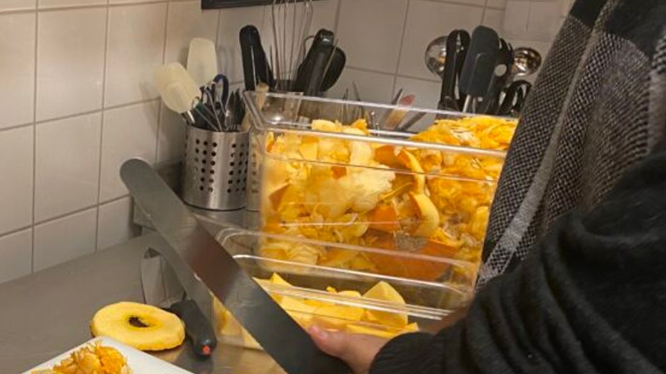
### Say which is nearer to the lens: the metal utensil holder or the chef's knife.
The chef's knife, by the look of it.

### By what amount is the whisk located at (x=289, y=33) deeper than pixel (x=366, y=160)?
Estimated 49 centimetres.

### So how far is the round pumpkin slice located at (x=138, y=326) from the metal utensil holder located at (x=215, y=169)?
They're about 37 centimetres apart.

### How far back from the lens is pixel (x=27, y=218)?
Its depth is about 150 centimetres.

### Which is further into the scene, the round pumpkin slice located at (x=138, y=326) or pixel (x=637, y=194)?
That would be the round pumpkin slice located at (x=138, y=326).

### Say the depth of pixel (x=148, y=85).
162 centimetres or so.

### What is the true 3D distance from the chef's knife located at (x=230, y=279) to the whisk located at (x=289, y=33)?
Looks like 80 centimetres.

